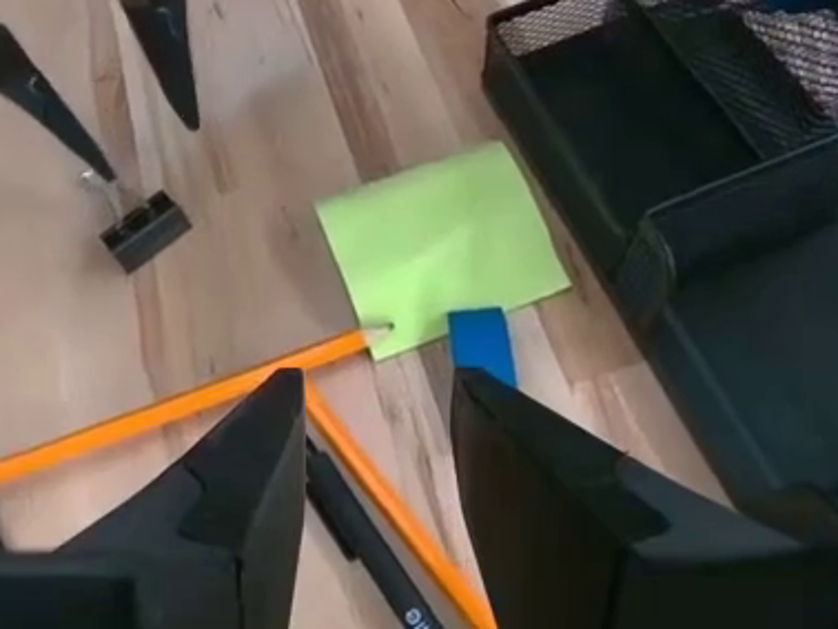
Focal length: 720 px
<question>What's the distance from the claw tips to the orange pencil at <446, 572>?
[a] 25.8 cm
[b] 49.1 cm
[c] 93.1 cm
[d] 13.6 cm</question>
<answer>d</answer>
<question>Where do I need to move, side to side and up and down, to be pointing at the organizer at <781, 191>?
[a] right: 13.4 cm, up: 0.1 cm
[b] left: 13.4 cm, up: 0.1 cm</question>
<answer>a</answer>
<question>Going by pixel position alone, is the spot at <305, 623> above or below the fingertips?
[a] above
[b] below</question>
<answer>b</answer>
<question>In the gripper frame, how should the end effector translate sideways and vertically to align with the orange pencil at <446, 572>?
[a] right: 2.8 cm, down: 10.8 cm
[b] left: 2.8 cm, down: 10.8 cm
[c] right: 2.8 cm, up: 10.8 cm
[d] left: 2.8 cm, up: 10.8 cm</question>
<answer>a</answer>
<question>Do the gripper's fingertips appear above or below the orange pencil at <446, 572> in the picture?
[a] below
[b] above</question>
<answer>b</answer>
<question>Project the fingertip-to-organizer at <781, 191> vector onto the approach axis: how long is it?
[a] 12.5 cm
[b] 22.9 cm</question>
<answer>a</answer>
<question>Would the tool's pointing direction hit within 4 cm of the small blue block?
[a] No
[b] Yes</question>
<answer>a</answer>
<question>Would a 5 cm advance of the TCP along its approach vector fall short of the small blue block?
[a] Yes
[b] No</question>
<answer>a</answer>
